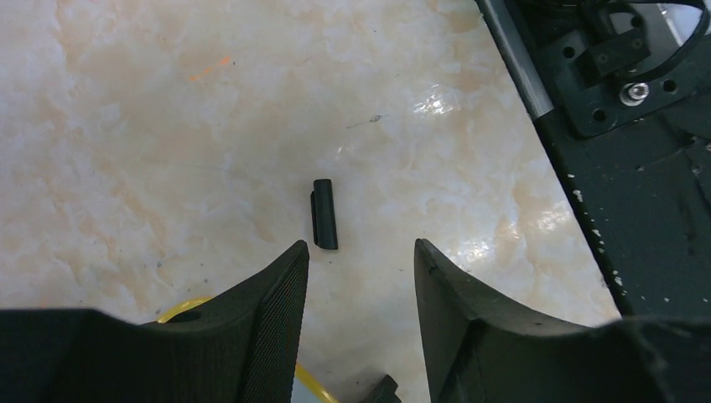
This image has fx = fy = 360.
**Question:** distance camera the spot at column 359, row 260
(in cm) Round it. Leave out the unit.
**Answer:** 22

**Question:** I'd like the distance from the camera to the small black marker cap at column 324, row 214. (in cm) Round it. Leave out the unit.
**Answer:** 22

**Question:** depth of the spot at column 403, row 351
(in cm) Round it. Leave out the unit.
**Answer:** 21

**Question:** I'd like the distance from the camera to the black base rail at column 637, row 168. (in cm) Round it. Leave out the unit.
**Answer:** 21

